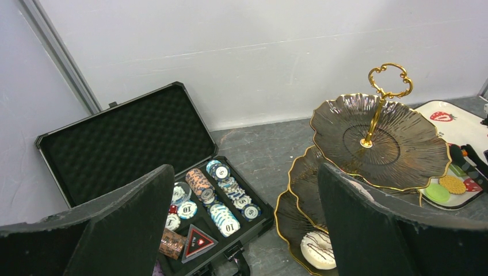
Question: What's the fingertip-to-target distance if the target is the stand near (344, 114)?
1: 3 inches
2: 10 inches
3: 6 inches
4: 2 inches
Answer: 2: 10 inches

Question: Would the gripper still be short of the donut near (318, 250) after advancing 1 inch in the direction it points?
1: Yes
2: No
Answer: 1: Yes

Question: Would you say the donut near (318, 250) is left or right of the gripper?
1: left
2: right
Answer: 2: right

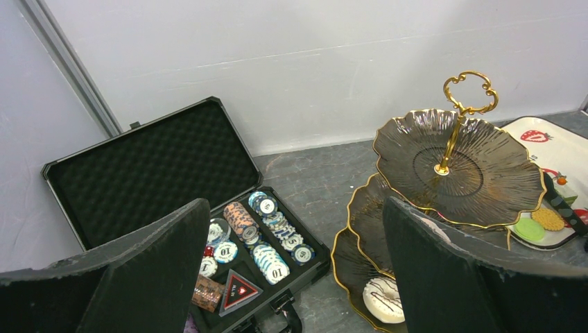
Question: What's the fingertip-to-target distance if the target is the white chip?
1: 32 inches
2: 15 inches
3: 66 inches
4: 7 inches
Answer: 2: 15 inches

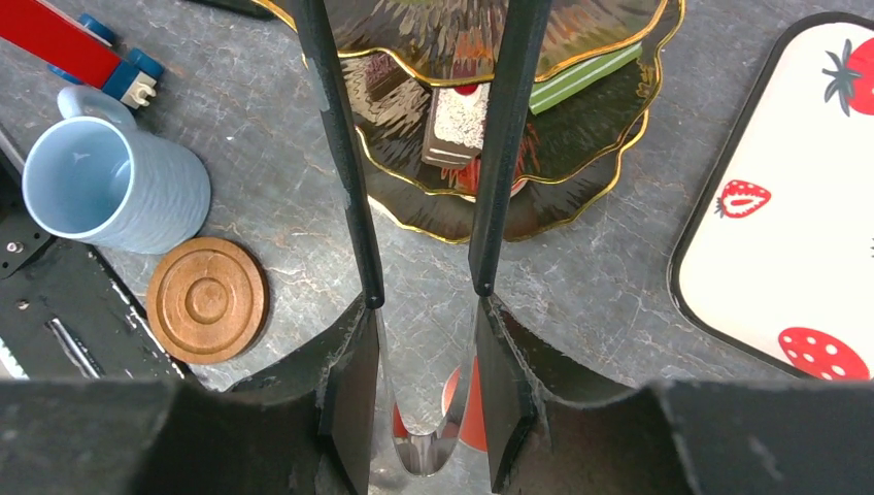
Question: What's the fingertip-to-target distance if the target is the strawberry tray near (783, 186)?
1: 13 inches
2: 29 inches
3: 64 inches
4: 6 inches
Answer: 1: 13 inches

